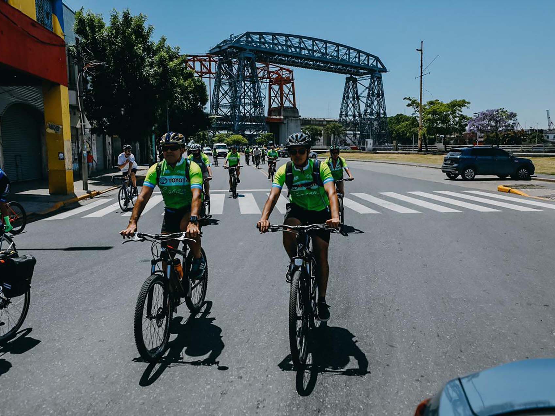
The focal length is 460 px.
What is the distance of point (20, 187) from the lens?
20764 mm

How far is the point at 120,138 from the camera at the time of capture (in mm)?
30469

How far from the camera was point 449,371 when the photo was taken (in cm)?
373

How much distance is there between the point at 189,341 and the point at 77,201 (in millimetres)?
14519

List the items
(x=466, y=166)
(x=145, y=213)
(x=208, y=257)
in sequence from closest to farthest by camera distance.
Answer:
(x=208, y=257) → (x=145, y=213) → (x=466, y=166)

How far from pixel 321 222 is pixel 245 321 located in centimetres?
132

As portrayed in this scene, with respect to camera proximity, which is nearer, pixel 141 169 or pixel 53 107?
pixel 53 107

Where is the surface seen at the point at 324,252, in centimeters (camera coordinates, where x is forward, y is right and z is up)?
(451, 45, -43)

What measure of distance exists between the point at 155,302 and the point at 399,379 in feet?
6.97

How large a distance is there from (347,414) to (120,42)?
94.3 feet

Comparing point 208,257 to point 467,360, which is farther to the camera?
point 208,257

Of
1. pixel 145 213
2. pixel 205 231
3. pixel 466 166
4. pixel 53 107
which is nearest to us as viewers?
pixel 205 231

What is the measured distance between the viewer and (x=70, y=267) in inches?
285

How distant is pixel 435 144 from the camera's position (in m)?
76.4

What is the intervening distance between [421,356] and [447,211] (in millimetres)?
9663

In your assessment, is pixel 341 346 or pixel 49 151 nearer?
pixel 341 346

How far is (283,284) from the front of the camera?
20.5 ft

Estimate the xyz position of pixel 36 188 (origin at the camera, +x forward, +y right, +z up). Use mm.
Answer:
(20266, -10534, 834)

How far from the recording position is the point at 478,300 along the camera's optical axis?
5.52 meters

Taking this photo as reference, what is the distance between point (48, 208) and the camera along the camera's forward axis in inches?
578

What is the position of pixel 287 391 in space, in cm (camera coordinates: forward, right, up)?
(348, 7, -138)

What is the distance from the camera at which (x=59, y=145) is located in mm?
18175

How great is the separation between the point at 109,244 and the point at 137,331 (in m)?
5.77
